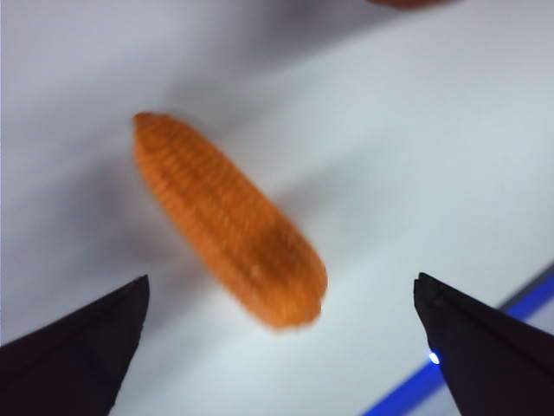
**How far does the corn @ (230,221) lie from the point of view of this shot? Give it in millimeters. Tell me briefly.**
It's about 184 mm away.

**Determine the distance from the corn @ (230,221) to the spot at (260,253). Give it in millimeters. Tell me briefly.**
I get 20 mm.

**Which one is closer up, the spot at (297,192) or the spot at (171,139)? Tell me briefly.**
The spot at (171,139) is the nearer one.

**the spot at (424,48) or the spot at (260,253) nearer to camera
Tell me briefly.**
The spot at (260,253).

